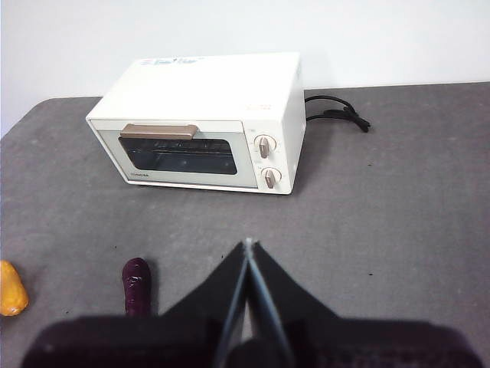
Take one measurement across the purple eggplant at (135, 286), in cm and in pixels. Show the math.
Real size: about 4.2 cm
Edges: (124, 288), (150, 285)
Size in pixels = sqrt((150 - 124)^2 + (288 - 285)^2) = 26 px
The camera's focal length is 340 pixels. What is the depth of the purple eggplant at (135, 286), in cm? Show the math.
Depth = focal length * real size / size in pixels = 340 * 4.2 / 26 = 54.9 cm
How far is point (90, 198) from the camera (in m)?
0.77
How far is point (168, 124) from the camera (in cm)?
58.6
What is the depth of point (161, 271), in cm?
61.5
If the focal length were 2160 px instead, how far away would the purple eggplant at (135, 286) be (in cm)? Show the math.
Depth = focal length * real size / size in pixels = 2160 * 4.2 / 26 = 348.9 cm
